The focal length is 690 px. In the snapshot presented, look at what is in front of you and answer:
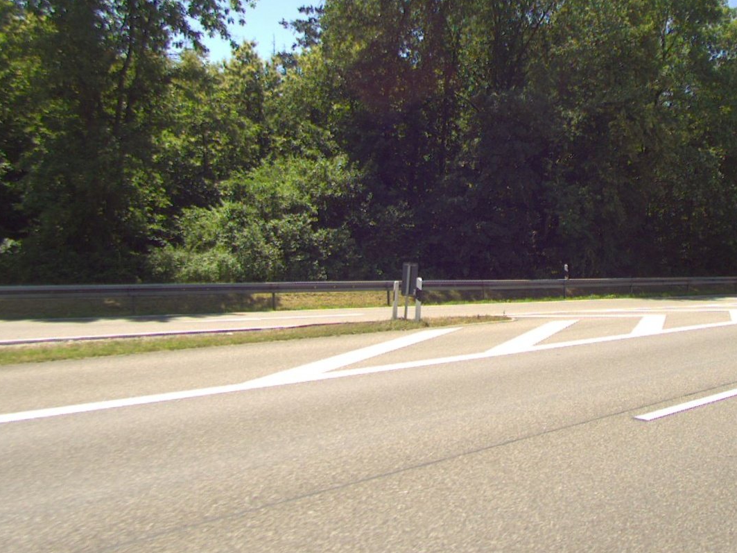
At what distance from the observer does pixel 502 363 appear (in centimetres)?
935

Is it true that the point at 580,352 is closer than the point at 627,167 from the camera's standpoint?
Yes

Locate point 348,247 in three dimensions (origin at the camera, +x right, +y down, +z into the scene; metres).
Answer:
(-0.85, -1.27, 31.18)

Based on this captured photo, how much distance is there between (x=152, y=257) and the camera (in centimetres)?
2921

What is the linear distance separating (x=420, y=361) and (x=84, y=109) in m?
23.5

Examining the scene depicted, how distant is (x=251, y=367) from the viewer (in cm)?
921

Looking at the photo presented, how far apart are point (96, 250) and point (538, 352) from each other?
23.5m

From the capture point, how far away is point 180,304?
76.3ft

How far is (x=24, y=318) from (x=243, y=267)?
1211 cm

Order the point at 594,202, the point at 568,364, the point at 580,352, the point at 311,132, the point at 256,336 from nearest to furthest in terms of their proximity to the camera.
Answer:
the point at 568,364, the point at 580,352, the point at 256,336, the point at 594,202, the point at 311,132

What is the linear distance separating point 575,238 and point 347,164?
43.0 ft

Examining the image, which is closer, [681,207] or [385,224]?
[385,224]

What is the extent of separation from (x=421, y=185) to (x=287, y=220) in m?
10.9

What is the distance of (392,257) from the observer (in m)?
31.7

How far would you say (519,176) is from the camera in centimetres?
3191

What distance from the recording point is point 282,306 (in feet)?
69.6

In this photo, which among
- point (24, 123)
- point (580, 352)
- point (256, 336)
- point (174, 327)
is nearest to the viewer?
point (580, 352)

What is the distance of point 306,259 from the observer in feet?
99.6

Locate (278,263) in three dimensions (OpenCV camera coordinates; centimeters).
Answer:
(-372, -53, 2934)

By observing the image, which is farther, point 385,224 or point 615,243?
point 615,243

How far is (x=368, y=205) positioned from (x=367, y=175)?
6.60ft

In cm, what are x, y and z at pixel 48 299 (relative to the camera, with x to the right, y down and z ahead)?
(-974, 66, 2194)

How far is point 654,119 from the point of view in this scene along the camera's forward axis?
3063 cm
